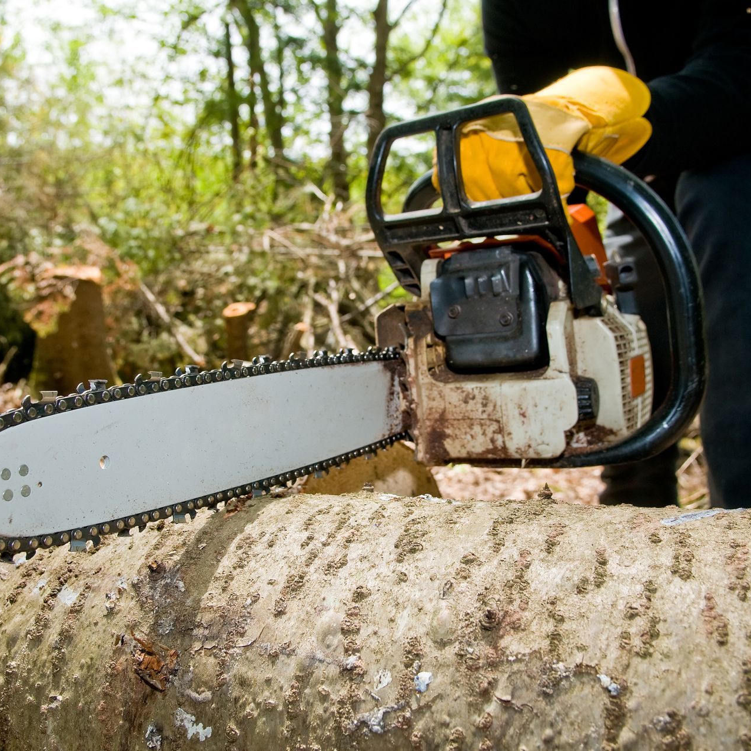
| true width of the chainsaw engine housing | 7.7in |
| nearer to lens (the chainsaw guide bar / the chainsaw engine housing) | the chainsaw guide bar |
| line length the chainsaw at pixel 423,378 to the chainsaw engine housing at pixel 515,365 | 3.6in |
